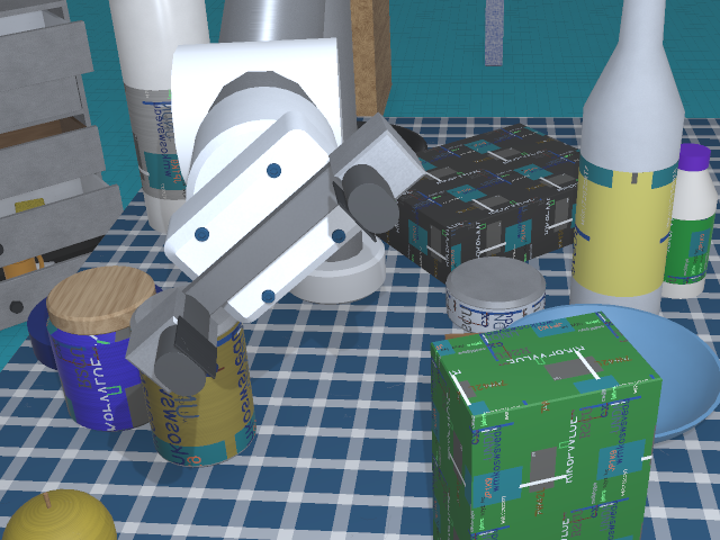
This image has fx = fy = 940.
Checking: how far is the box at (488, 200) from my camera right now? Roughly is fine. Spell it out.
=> eighty-eight centimetres
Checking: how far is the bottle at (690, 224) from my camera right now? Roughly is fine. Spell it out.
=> seventy-nine centimetres
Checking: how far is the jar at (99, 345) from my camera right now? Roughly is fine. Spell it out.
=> sixty-six centimetres
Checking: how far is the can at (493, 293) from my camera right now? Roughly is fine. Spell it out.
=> seventy-eight centimetres
